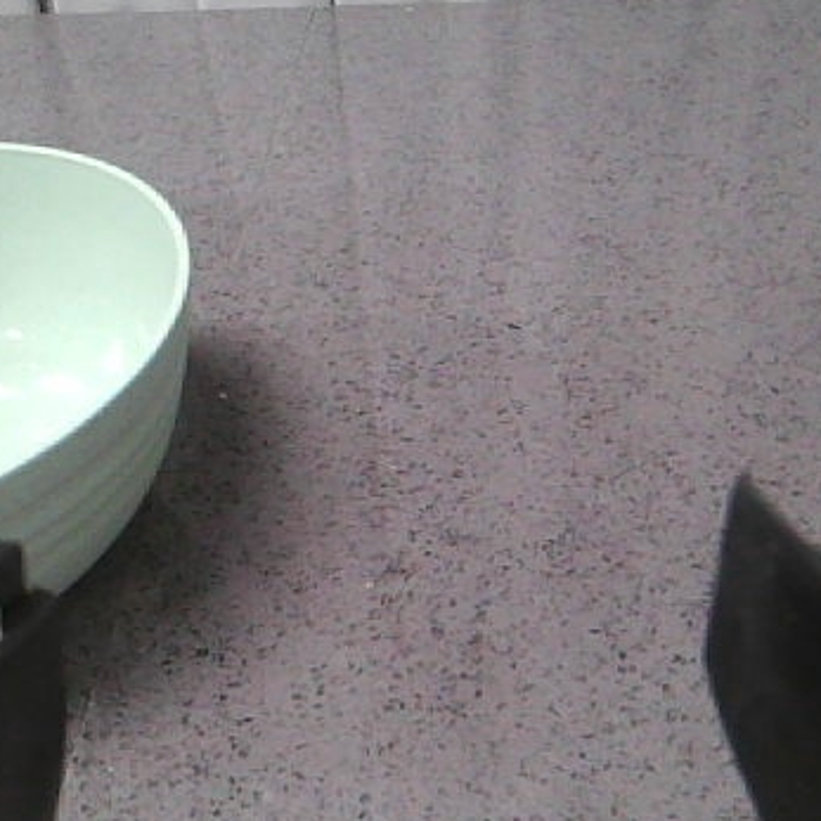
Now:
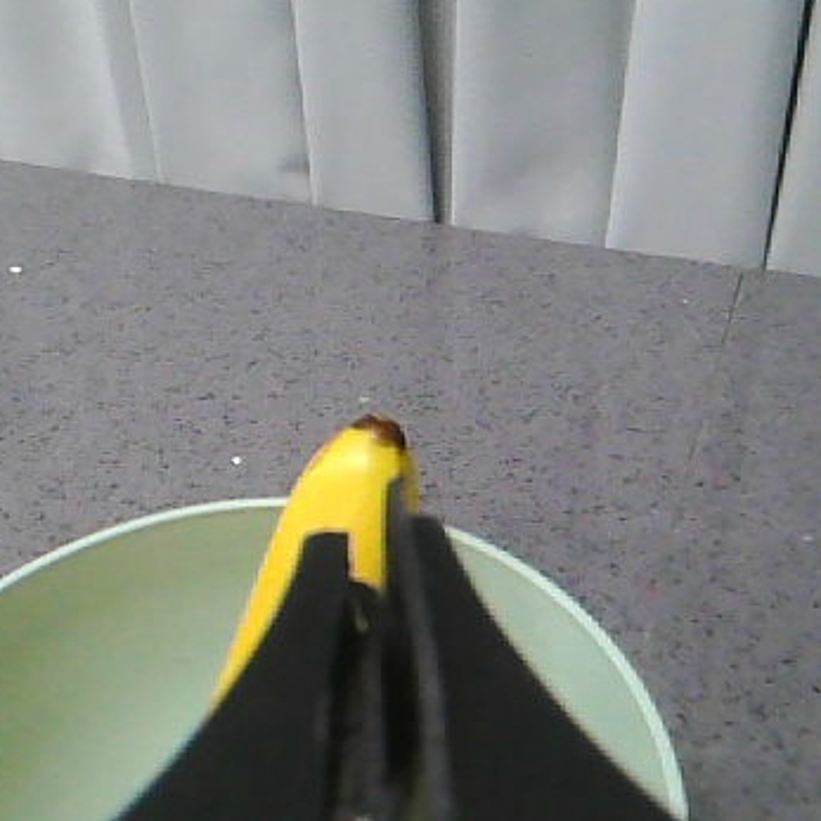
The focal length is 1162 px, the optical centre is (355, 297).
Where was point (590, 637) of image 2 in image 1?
[128, 177]
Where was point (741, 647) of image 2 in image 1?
[308, 249]
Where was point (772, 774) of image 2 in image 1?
[329, 316]
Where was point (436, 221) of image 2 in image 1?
[41, 11]
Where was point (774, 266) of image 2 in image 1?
[341, 1]
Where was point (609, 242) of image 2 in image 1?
[201, 5]
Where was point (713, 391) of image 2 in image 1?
[289, 95]
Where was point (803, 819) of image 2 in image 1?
[350, 336]
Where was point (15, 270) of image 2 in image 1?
out of view
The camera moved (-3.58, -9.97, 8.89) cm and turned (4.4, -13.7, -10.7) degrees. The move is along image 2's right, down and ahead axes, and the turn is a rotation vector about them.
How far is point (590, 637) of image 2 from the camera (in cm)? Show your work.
In image 1: (128, 177)
Lens distortion: small
Corrected for the turn = (128, 177) rotated by (-4.4, 13.7, 10.7) degrees = (425, 254)
Parallax in y = 254 - 637 = -383 px
Pixels from centre = 254 - 297 = -43 px
Depth = (focal length * move down - pixels from centre * move ahead) / parallax = (1162 * (-9.97) - (-43) * 8.89) / (-383) = (-11585.14 - (-382.27)) / (-383) = -11202.87 / (-383) = 29.3 cm
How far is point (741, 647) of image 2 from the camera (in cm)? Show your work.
In image 1: (308, 249)
Lens distortion: small
Corrected for the turn = (308, 249) rotated by (-4.4, 13.7, 10.7) degrees = (589, 356)
Parallax in y = 356 - 647 = -291 px
Pixels from centre = 356 - 297 = 59 px
Depth = (focal length * move down - pixels from centre * move ahead) / parallax = (1162 * (-9.97) - 59 * 8.89) / (-291) = (-11585.14 - 524.51) / (-291) = -12109.65 / (-291) = 41.6 cm
